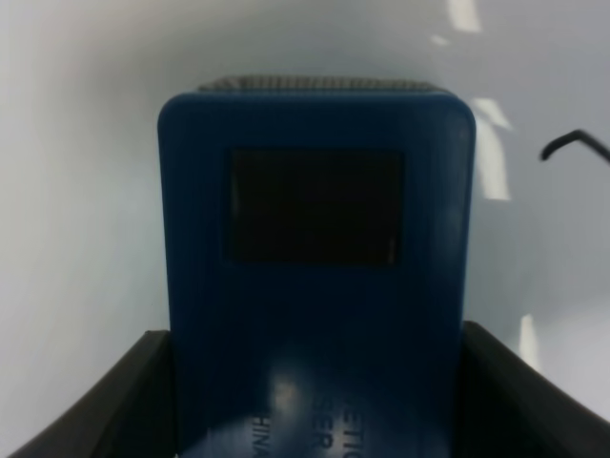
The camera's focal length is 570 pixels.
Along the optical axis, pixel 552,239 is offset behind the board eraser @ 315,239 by 32 millimeters.
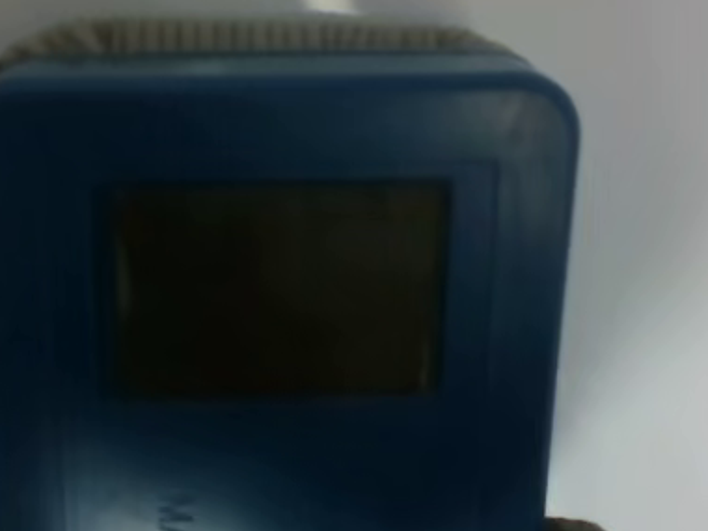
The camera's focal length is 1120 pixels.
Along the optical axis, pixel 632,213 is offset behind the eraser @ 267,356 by 29 millimeters.
